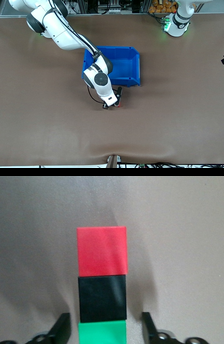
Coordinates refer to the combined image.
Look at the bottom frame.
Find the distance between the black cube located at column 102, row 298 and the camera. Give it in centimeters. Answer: 11.9 centimeters
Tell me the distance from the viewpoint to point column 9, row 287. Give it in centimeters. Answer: 15.2 centimeters
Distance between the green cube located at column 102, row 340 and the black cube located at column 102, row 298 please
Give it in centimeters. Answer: 3.0 centimeters
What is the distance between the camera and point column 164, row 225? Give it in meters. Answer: 0.155 meters
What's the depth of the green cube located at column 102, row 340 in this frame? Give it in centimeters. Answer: 12.0 centimeters
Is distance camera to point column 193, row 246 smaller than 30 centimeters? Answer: yes
